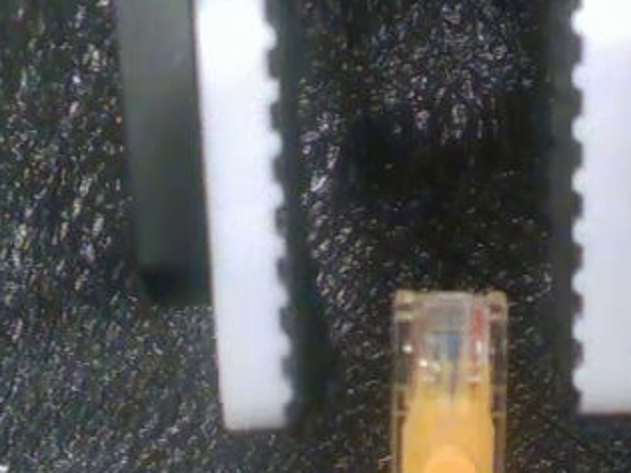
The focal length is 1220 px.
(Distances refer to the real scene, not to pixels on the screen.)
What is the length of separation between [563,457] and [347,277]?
9.2 centimetres

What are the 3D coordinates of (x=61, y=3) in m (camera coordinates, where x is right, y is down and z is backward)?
(-0.085, -0.079, -0.434)

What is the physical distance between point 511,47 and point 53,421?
0.197m

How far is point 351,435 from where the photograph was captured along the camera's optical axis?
39.7 centimetres

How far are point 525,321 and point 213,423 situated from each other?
108 mm

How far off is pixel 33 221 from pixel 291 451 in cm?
11.8

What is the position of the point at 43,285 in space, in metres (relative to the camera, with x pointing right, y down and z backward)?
(-0.091, 0.017, -0.426)

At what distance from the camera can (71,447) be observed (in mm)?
417

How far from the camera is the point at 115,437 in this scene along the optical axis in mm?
414

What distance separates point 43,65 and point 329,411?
153 mm

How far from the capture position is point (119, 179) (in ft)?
1.391

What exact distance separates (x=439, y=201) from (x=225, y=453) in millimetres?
109

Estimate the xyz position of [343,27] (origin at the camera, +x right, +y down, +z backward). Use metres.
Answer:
(0.010, -0.070, -0.416)

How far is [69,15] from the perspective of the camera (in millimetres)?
433

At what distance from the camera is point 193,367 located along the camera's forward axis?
411mm

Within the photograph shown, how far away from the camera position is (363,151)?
16.12 inches

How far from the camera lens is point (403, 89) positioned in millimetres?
410

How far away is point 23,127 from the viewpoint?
433 millimetres
